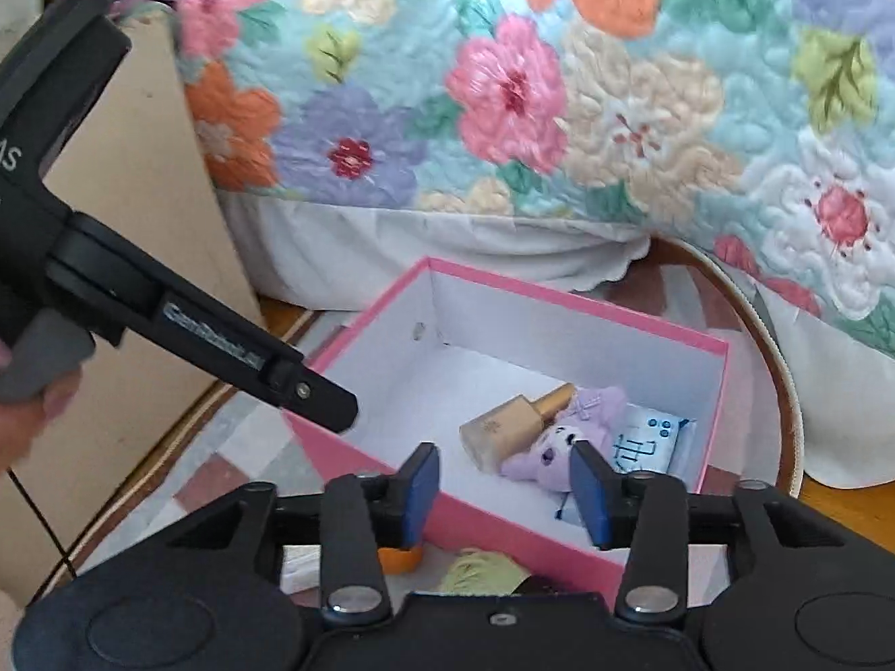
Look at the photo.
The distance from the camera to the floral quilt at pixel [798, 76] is 0.235 meters.
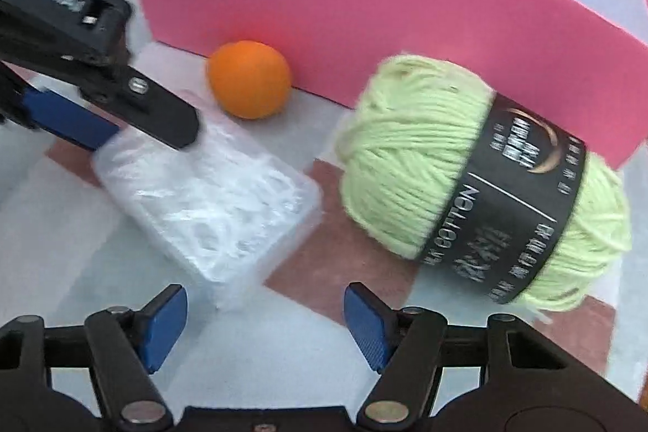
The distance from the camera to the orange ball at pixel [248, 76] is 0.215 meters.
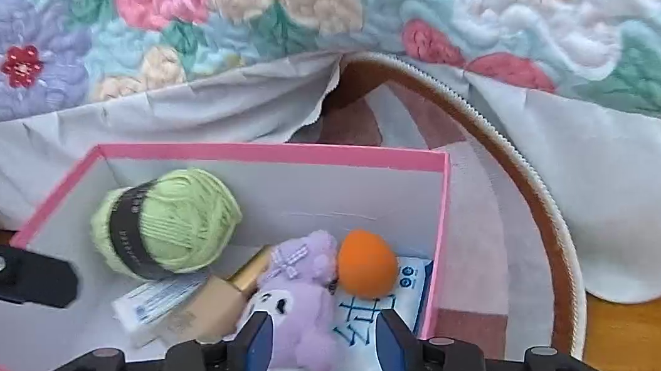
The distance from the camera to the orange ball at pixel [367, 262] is 0.297 meters.
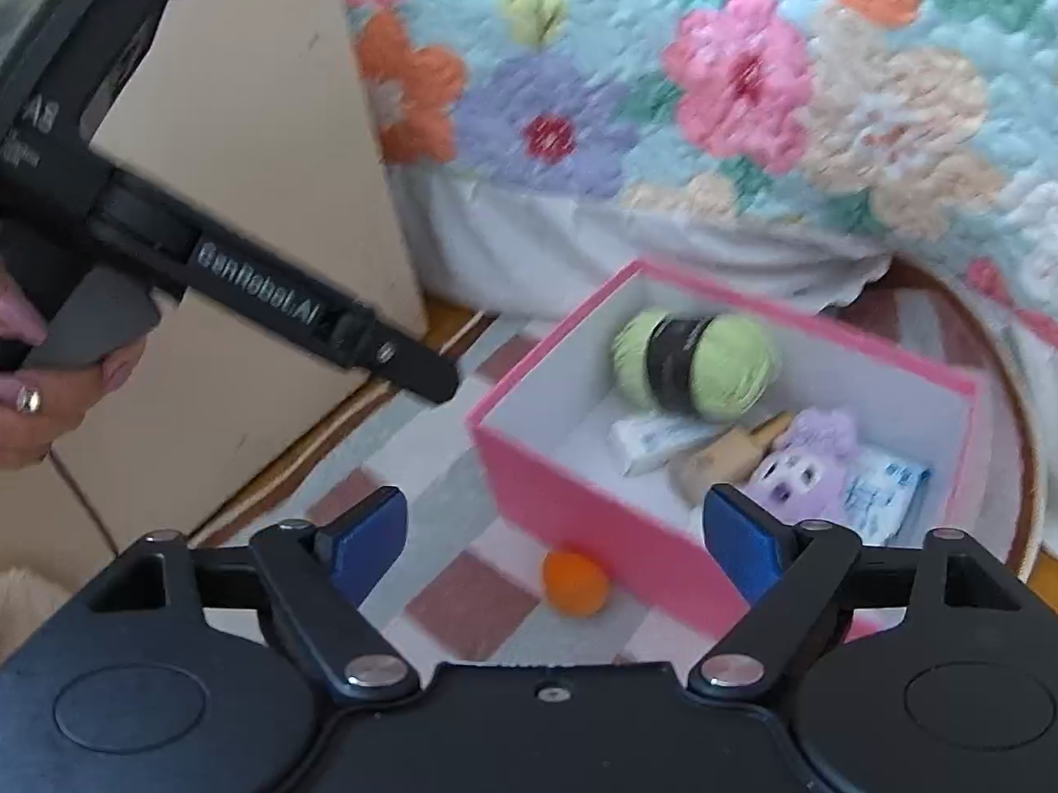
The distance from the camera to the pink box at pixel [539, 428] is 0.440 meters.
